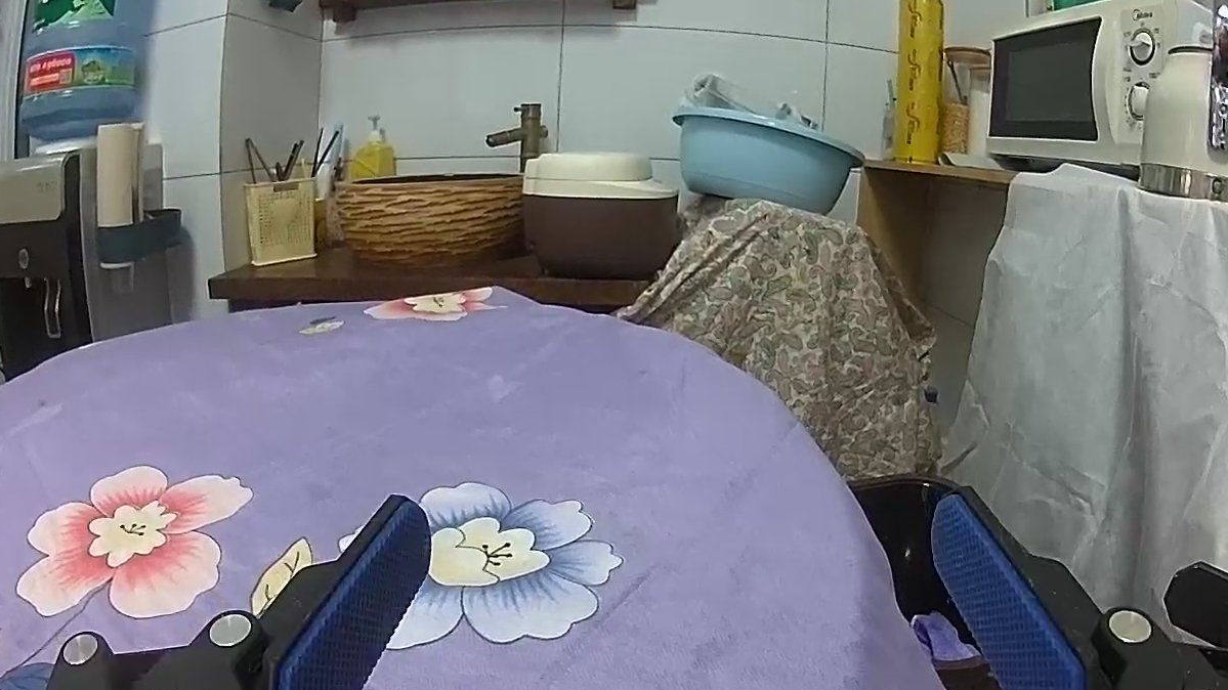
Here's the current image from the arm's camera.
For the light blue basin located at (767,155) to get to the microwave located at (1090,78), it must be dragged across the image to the right.
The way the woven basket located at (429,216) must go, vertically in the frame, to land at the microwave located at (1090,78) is up.
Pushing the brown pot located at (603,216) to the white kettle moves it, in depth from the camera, closer
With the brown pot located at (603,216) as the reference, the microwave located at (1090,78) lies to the right in the picture.
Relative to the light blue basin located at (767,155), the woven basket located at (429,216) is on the left in the image.
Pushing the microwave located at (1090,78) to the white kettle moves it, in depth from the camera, closer
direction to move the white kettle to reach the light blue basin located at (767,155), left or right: left
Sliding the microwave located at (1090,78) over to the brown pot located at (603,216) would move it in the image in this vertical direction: down.
